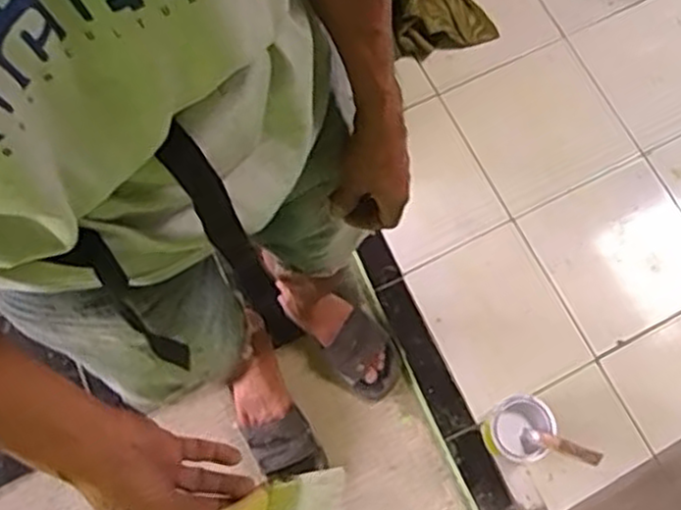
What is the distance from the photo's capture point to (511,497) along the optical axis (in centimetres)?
124.6

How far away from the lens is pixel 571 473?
4.109 ft

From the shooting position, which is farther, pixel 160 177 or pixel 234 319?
pixel 234 319

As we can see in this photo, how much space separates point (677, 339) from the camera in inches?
51.22

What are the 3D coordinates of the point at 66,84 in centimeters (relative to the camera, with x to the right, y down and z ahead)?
(-10.8, -6.9, 30.3)

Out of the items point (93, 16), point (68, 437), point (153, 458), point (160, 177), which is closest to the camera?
point (93, 16)

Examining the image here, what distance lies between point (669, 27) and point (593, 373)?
0.785m

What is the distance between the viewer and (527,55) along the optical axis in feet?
4.902

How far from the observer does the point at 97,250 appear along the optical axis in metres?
0.454

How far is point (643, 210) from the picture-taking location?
4.520ft

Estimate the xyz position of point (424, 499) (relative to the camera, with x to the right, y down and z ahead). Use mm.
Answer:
(154, 435, 1297)

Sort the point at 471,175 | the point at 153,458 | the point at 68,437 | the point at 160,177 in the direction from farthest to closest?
the point at 471,175, the point at 153,458, the point at 68,437, the point at 160,177

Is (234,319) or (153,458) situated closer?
(153,458)

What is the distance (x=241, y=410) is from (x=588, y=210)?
0.756 metres

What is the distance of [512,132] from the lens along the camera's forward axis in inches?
56.98

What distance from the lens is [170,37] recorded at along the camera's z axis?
0.311 meters

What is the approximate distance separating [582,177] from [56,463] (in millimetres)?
1168

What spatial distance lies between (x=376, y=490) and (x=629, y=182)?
77.3cm

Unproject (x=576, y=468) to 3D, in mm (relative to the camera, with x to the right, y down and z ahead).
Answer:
(420, 378, 1251)

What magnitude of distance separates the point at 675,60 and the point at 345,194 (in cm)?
113.1

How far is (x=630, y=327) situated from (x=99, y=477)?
106.3cm

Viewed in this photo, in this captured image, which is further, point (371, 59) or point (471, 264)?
point (471, 264)

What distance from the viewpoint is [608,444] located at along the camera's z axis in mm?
1251
